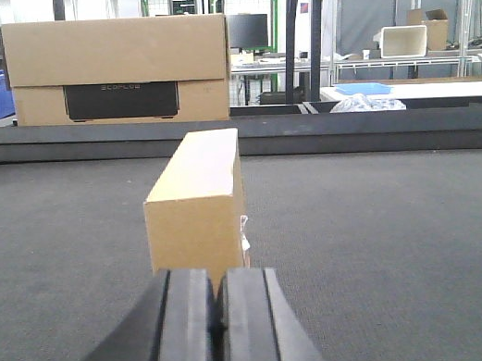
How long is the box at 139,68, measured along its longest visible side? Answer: Maybe 19.3 inches.
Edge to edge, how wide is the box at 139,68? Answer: 8.7 inches, roughly.
